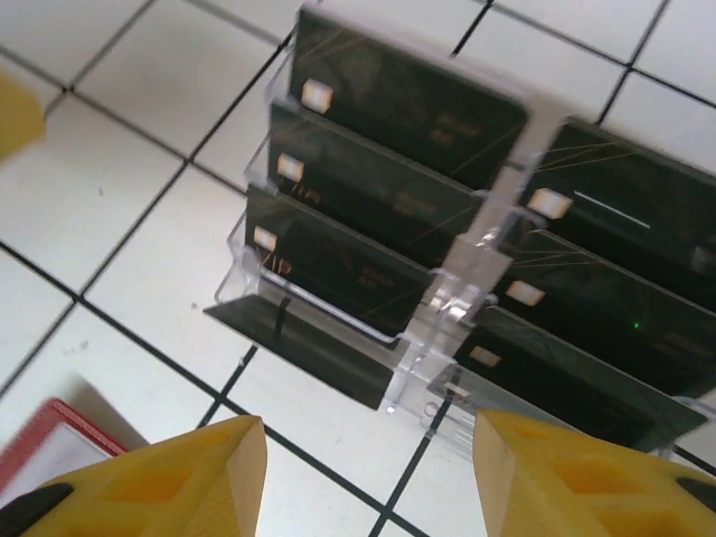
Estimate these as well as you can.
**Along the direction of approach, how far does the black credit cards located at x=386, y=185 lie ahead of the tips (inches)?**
3.8 inches

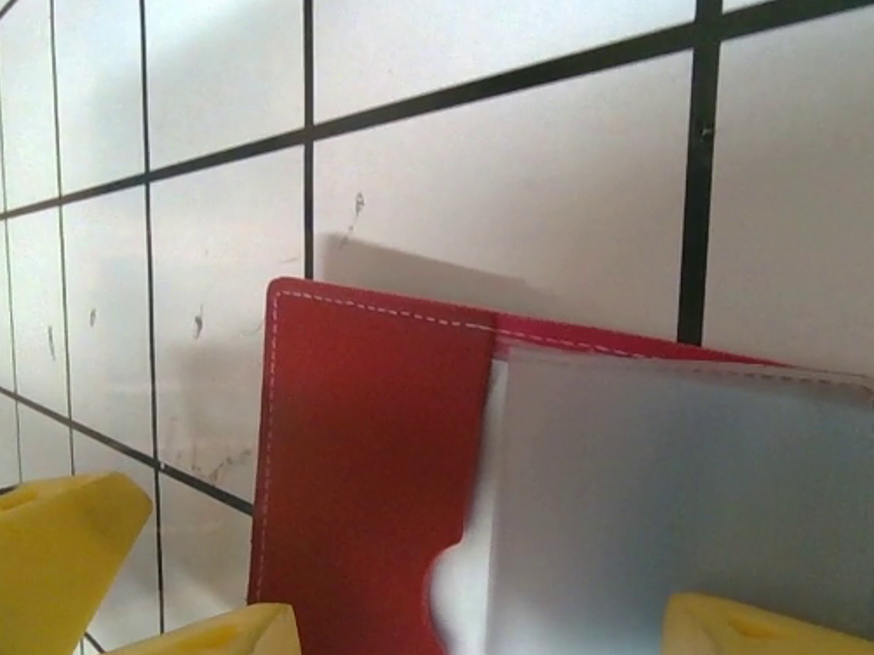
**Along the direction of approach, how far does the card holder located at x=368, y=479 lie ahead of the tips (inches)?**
1.9 inches

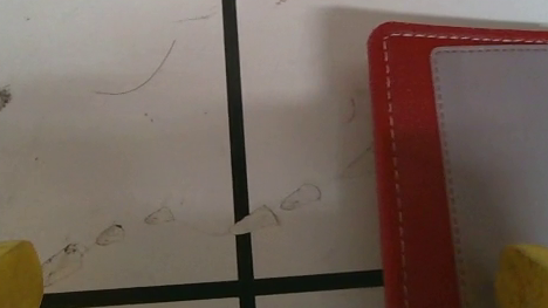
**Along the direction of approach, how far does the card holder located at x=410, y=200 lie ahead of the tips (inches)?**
0.6 inches

